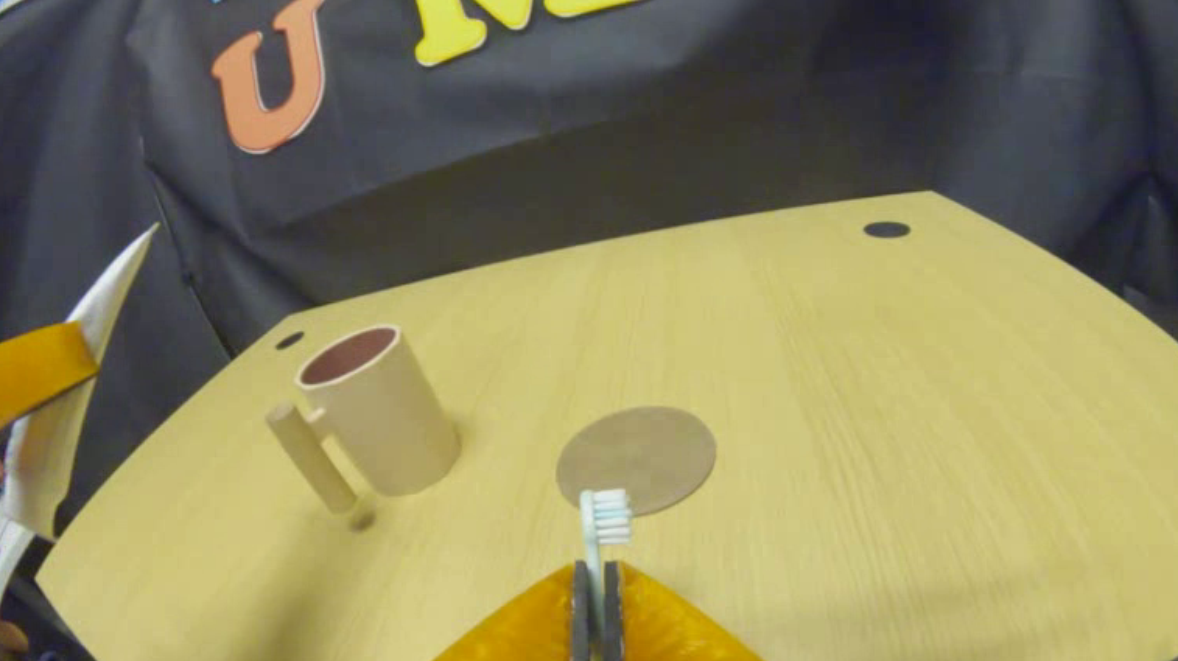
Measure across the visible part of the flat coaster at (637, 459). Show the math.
True size ≈ 9.5 cm
Opposite edges: (557, 461), (715, 461)
Size in pixels = 715 - 557 = 158 px
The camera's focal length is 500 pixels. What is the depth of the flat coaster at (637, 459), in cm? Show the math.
Depth = focal length × true size / size in pixels = 500 × 9.5 / 158 = 30.1 cm
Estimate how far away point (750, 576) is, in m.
0.195
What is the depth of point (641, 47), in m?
0.509
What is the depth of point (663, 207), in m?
0.633
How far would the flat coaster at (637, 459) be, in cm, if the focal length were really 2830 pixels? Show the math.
Depth = focal length × true size / size in pixels = 2830 × 9.5 / 158 = 170.2 cm
